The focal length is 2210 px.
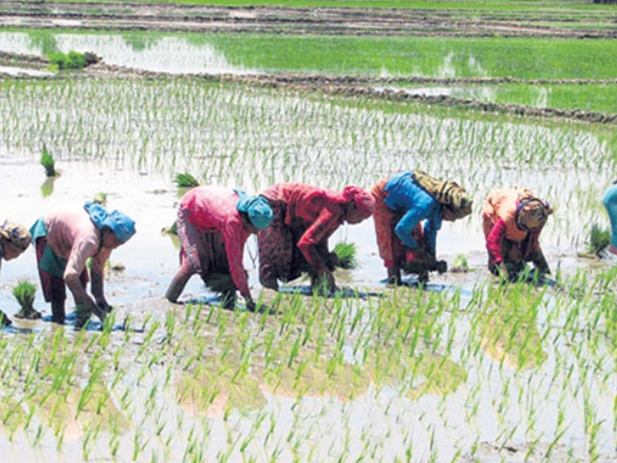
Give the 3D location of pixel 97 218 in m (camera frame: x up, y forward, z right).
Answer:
(0.06, 11.17, -1.07)

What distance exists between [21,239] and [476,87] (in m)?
26.9

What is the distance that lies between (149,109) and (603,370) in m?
18.6

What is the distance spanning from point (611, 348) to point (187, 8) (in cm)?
5770

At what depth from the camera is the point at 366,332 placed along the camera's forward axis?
1198 centimetres

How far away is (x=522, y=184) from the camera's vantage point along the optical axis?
2079 cm

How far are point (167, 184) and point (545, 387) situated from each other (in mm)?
10151

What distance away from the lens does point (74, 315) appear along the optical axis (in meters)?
11.8

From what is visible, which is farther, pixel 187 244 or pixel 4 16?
pixel 4 16

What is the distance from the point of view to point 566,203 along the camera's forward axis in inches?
764

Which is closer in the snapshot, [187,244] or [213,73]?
[187,244]

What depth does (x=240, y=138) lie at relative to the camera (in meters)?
25.0

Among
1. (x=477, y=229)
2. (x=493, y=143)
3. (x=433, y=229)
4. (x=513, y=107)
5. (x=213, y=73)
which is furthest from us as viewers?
(x=213, y=73)

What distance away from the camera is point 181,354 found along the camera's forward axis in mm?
10799

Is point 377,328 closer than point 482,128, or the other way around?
point 377,328

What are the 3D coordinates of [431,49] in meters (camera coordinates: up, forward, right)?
(4.16, 50.65, 2.82)

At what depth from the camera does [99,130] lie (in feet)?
82.7

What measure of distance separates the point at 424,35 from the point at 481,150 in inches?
1329

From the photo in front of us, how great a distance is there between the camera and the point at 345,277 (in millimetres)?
14820

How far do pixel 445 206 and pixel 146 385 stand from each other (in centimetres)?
443

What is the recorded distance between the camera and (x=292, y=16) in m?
65.5

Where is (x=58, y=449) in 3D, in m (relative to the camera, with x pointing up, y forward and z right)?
(-0.82, 8.37, -0.94)

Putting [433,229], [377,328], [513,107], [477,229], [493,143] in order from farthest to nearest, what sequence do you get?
1. [513,107]
2. [493,143]
3. [477,229]
4. [433,229]
5. [377,328]
